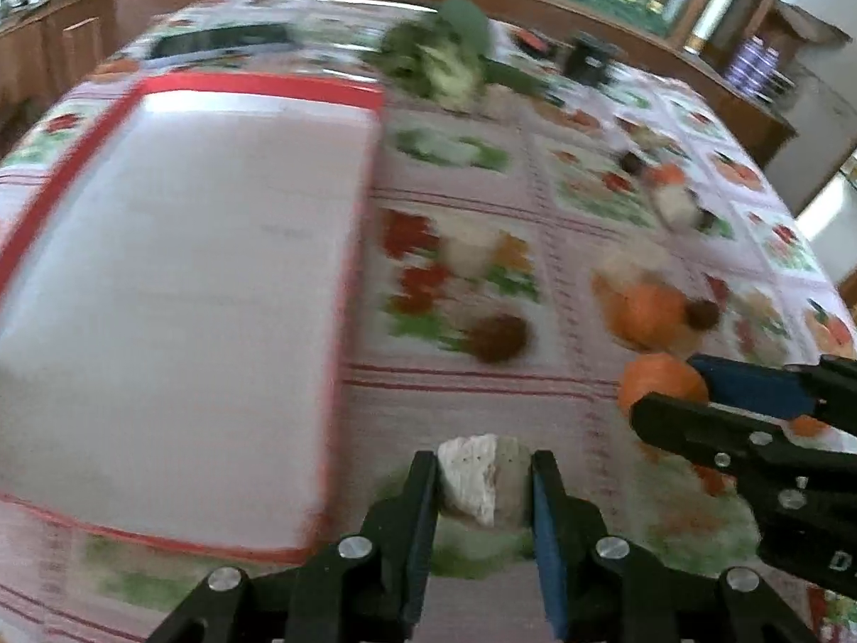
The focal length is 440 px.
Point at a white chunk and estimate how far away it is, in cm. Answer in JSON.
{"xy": [481, 469], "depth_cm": 10.4}
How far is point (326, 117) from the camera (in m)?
0.265
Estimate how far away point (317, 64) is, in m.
0.318
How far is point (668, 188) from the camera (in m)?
0.318
